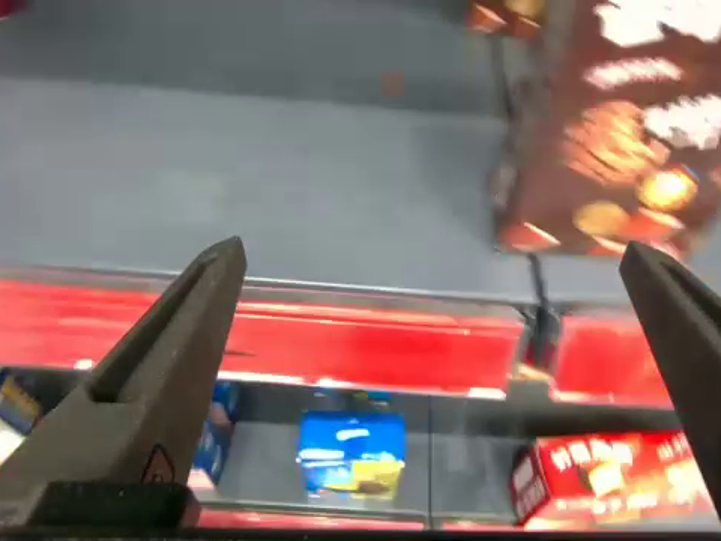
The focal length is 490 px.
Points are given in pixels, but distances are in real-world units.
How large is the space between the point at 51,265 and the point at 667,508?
56.8 cm

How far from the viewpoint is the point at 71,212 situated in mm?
246

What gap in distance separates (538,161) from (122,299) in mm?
182

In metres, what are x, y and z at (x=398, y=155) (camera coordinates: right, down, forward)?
(0.022, -0.064, 0.273)

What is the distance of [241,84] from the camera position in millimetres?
316

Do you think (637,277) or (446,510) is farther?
(446,510)

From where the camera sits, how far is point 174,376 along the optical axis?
87 mm

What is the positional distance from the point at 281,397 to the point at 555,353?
46.8 centimetres

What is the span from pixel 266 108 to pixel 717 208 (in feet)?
0.795

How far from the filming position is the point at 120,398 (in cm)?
8.1

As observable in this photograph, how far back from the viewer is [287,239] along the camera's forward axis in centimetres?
23.4

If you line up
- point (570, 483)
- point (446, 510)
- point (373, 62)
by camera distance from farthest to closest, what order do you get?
1. point (446, 510)
2. point (570, 483)
3. point (373, 62)

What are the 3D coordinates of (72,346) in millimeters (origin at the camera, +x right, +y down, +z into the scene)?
(-130, 35, 234)

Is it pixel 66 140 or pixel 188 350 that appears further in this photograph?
pixel 66 140

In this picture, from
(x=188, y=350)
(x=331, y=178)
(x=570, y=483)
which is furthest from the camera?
(x=570, y=483)

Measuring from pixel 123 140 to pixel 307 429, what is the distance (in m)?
0.302

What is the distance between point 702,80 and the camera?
150 mm

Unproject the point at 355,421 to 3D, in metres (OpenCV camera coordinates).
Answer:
(-0.004, 0.145, 0.473)

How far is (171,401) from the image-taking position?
85 millimetres

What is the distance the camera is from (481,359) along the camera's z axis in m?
0.215

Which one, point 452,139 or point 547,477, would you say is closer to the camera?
point 452,139

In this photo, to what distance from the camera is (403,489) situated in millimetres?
562

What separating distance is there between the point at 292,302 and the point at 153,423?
135 millimetres
